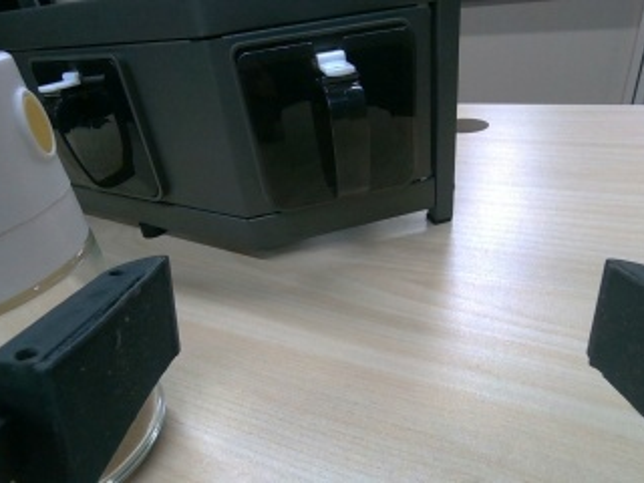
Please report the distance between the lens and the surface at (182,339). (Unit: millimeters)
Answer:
112 mm or so.
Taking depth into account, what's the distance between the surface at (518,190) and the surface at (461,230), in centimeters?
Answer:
About 3.8 cm.
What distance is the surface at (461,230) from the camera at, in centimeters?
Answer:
I'd estimate 14.1 cm.
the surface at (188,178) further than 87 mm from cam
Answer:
yes
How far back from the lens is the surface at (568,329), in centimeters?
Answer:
9.8 cm.
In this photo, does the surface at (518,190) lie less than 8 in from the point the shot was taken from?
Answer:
yes
